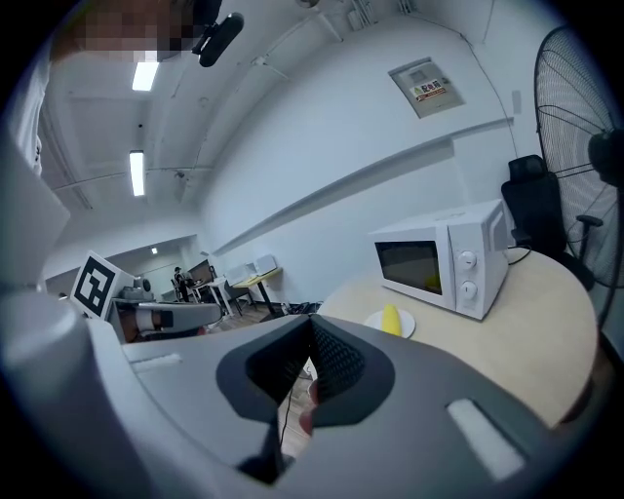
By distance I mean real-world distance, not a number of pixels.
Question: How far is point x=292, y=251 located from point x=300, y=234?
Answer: 0.30 m

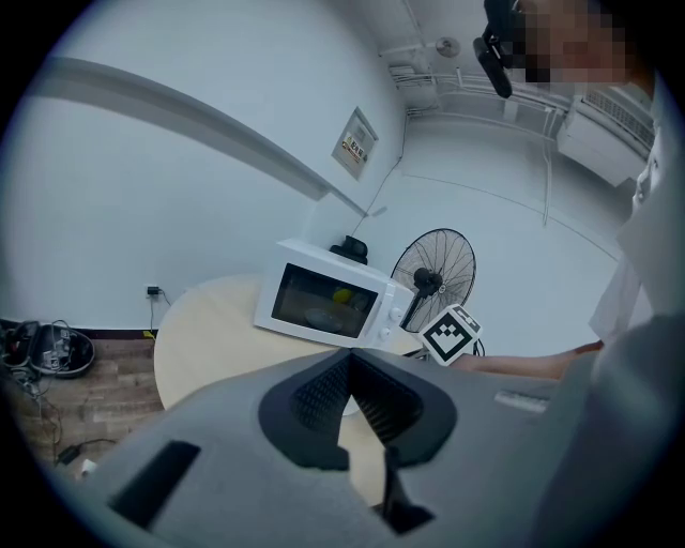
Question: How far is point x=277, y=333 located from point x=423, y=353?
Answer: 0.40 m

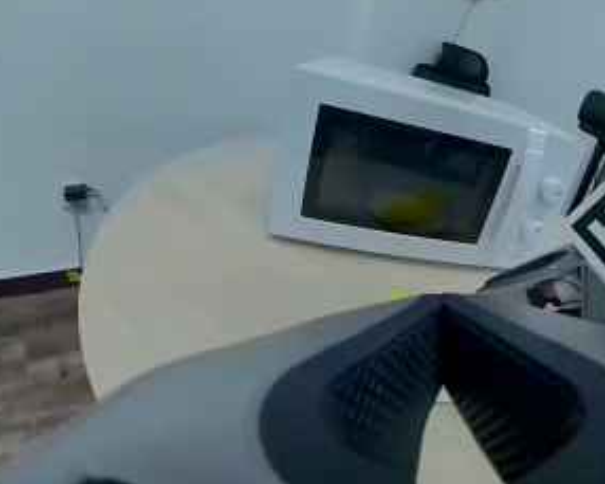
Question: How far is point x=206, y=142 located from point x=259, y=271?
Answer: 0.92 m

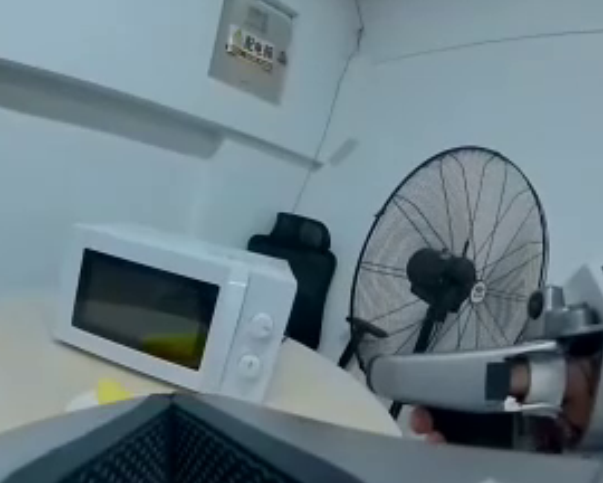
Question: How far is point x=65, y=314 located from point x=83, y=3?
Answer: 1.21 m

